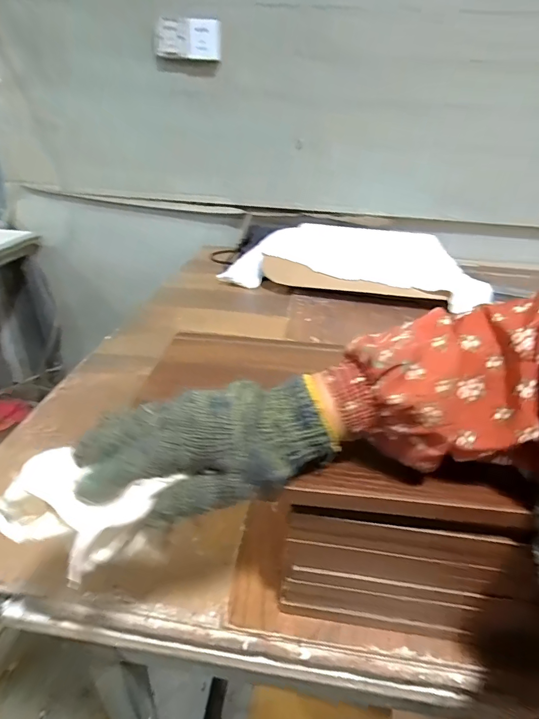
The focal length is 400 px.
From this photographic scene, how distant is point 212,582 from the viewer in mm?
371

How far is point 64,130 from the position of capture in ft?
4.09

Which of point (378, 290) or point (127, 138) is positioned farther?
point (127, 138)

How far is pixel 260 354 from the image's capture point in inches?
16.62

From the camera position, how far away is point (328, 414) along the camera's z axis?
0.835 ft

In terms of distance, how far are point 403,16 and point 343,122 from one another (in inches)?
11.42

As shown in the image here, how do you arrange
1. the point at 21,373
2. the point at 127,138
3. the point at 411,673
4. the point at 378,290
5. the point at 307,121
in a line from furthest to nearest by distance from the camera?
the point at 21,373 > the point at 127,138 > the point at 307,121 > the point at 378,290 > the point at 411,673

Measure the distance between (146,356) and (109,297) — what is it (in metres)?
1.01

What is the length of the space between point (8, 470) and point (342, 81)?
1.17 m

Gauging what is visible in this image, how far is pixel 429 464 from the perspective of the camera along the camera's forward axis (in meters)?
0.26

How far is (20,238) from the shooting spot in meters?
1.33

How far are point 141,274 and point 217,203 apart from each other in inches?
18.26

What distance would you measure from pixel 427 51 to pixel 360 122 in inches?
10.38

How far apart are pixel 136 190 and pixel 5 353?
2.813 feet

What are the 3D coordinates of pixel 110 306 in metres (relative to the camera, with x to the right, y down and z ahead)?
(-0.640, -0.213, 1.617)

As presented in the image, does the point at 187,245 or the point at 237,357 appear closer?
the point at 237,357

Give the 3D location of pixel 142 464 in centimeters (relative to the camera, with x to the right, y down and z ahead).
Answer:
(-7.7, 6.4, 24.3)

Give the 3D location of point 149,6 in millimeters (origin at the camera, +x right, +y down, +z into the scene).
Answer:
(-313, -923, 1048)

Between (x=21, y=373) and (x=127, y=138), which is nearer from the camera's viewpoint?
(x=127, y=138)

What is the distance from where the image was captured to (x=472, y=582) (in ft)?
0.99

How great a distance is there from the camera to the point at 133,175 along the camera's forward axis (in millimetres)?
1364

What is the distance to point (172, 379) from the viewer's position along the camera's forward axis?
38.1 centimetres

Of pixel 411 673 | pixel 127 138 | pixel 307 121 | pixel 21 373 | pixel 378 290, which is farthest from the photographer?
pixel 21 373
